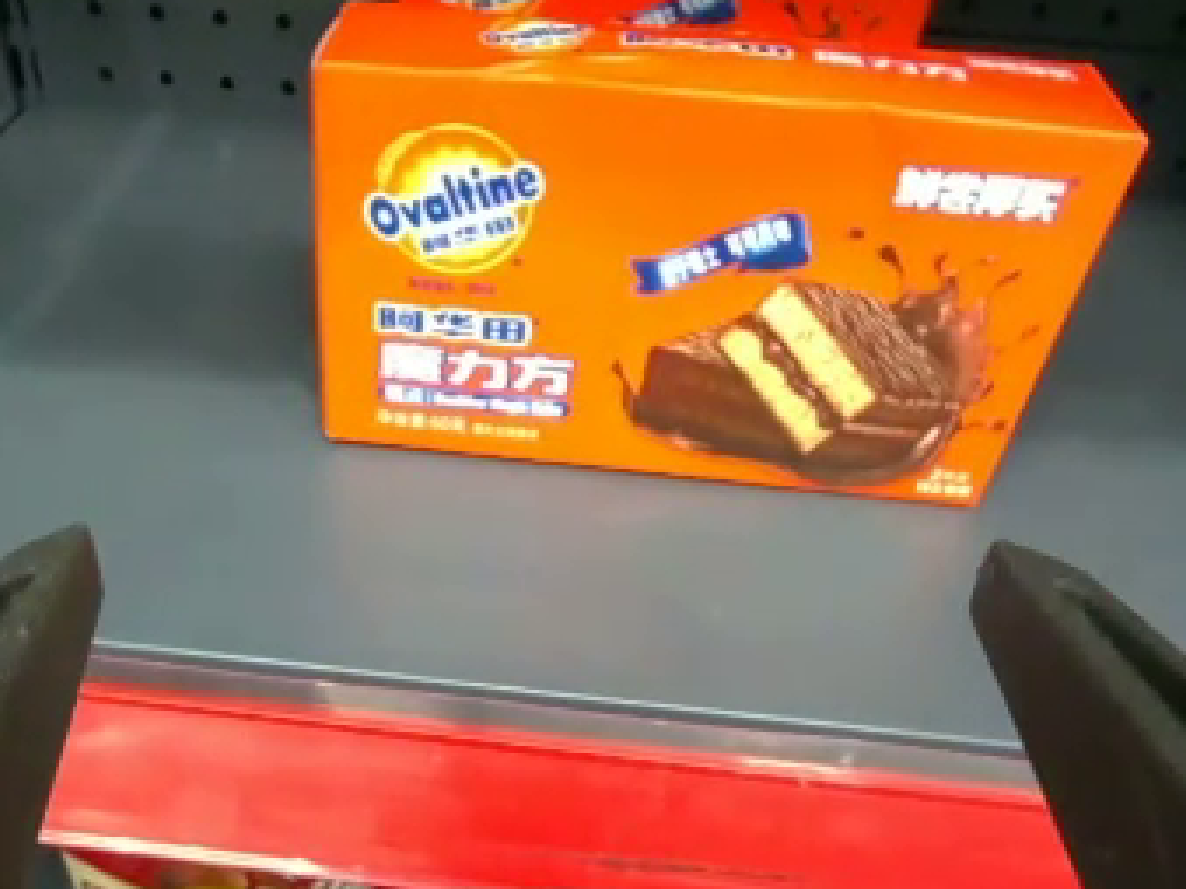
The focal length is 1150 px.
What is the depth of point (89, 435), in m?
0.320
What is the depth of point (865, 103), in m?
0.246
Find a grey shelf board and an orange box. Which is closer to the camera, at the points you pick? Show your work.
Grey shelf board: at (54, 376), depth: about 34.1 cm
Orange box: at (704, 253), depth: about 27.1 cm
Depths: 27.1 < 34.1
Closer: orange box
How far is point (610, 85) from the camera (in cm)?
25.1
